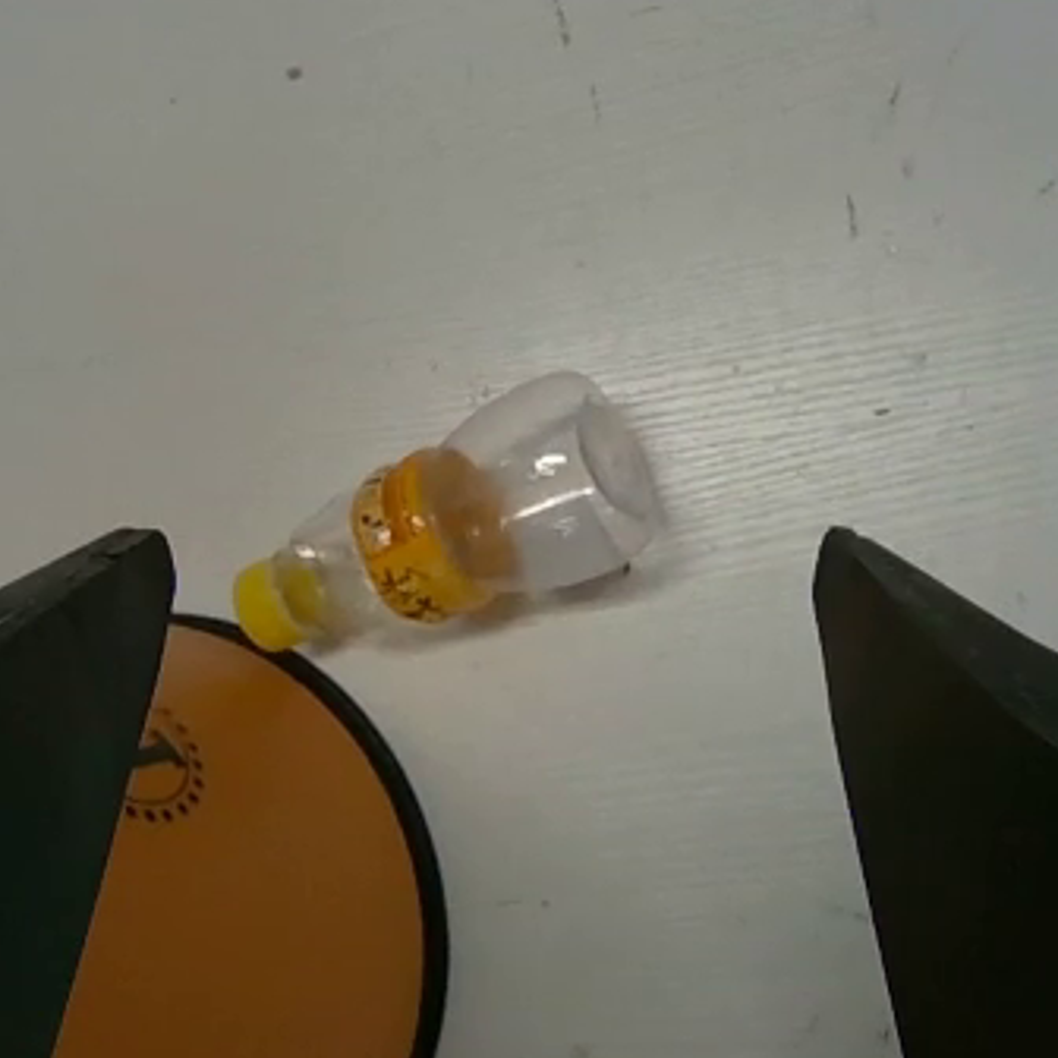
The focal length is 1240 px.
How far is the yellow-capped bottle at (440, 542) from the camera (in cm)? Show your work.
Physical size ≈ 15.1 cm
Edge pixels: (249, 638), (638, 444)
Size in the image = √((638 − 249)² + (638 − 444)²) = 435 px
Depth = focal length × physical size / size in the image = 1240 × 15.1 / 435 = 43.0 cm
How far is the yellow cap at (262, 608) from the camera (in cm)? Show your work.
Physical size ≈ 3.1 cm
Edge pixels: (241, 570), (284, 646)
Size in the image = √((284 − 241)² + (646 − 570)²) = 87 px
Depth = focal length × physical size / size in the image = 1240 × 3.1 / 87 = 44.2 cm
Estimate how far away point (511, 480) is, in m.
0.41
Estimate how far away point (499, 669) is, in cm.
43.6
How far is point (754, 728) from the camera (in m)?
0.41
